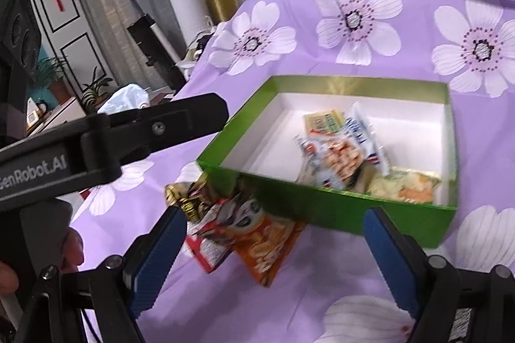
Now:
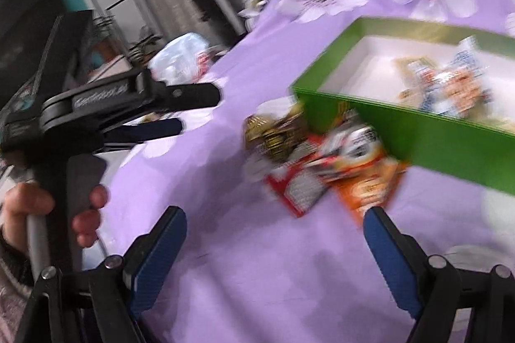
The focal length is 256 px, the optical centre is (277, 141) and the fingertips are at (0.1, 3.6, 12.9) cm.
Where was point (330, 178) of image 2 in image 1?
[226, 243]
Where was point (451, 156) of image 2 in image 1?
[340, 217]
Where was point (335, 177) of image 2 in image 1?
[230, 242]
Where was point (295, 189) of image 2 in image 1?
[206, 249]
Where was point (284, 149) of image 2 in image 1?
[197, 212]
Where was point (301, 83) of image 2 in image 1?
[206, 153]
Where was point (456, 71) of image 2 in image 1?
[338, 142]
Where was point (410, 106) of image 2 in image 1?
[297, 176]
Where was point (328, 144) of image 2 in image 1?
[225, 214]
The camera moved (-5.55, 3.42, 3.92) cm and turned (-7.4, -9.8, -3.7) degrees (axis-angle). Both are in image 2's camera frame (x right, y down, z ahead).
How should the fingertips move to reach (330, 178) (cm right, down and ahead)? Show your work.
Match in image 1: (226, 243)
Lens distortion: too large to triangulate
Depth by eye: about 20.3 cm
Right of the camera = (x - centre x) * depth / focal length = (330 - 277) * 20.3 / 256 = 4.2 cm
Down from the camera = (y - centre y) * depth / focal length = (178 - 141) * 20.3 / 256 = 2.9 cm
From the fingertips = (right, down, depth) - fingertips = (4.2, 2.9, 20.3) - (0.1, 3.6, 12.9) = (4.1, -0.7, 7.4) cm
Between the fingers? no
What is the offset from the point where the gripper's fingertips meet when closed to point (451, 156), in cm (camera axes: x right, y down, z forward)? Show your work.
Match in image 1: (340, 217)
Lens distortion: too large to triangulate
Depth by eye: about 18.1 cm
Right of the camera: about 14.8 cm
Down from the camera: about 1.3 cm
From the fingertips = (right, down, depth) - fingertips = (14.8, 1.3, 18.1) - (0.1, 3.6, 12.9) = (14.7, -2.3, 5.2) cm
Between the fingers? no
